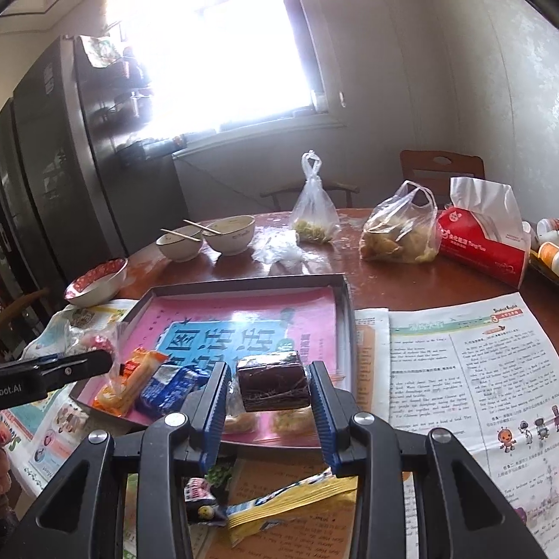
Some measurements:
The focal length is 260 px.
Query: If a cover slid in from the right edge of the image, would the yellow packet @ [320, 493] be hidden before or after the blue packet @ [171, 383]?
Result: Before.
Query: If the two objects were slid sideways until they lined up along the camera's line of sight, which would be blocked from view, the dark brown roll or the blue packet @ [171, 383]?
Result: The blue packet.
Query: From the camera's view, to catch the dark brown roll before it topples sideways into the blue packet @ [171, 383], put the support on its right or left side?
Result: Left.
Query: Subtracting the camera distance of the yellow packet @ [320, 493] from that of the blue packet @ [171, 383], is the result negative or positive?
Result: Positive.
